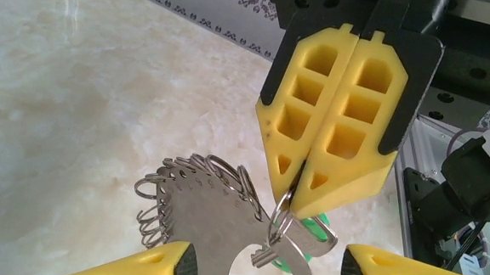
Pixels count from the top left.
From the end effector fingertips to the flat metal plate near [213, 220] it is 51 millimeters.
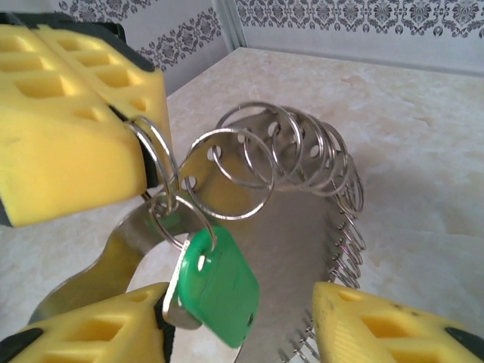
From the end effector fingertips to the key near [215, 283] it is 16 millimeters.
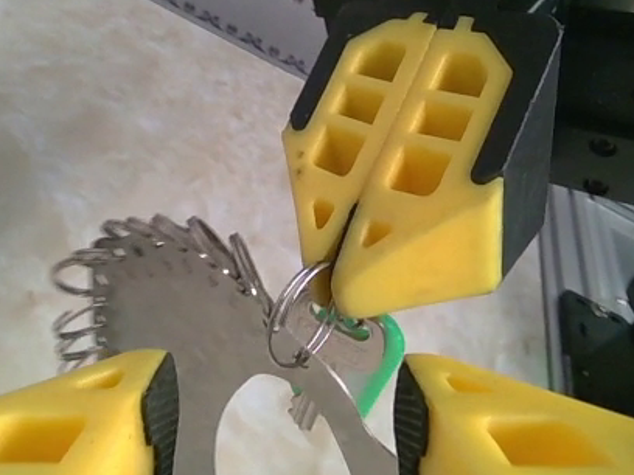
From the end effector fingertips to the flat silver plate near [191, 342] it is 54 millimeters.
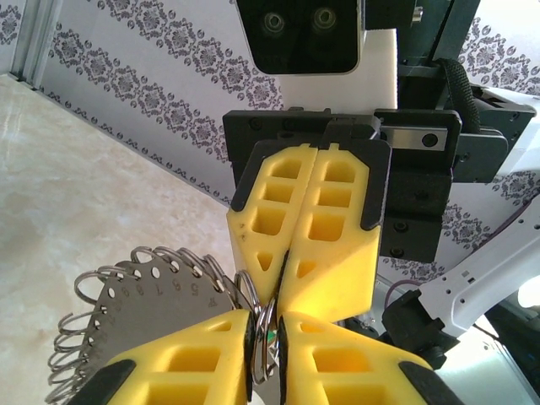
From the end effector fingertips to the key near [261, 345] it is 5 millimeters.
